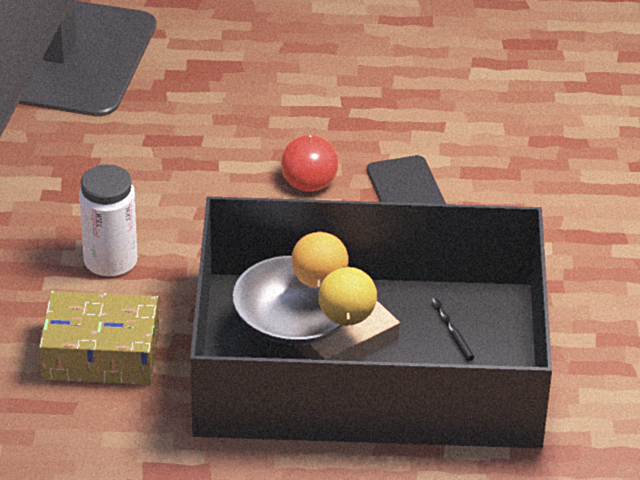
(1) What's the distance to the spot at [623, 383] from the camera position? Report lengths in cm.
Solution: 260cm
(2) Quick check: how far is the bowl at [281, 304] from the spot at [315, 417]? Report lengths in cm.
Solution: 18cm
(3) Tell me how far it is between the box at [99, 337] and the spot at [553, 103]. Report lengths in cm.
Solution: 73cm
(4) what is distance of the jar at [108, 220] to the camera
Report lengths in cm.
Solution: 265cm
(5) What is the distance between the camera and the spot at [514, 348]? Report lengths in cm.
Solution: 263cm
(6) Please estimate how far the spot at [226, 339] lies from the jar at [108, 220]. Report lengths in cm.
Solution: 19cm
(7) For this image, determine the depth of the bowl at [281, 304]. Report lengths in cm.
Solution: 263cm
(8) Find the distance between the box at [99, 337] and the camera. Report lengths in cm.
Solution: 257cm
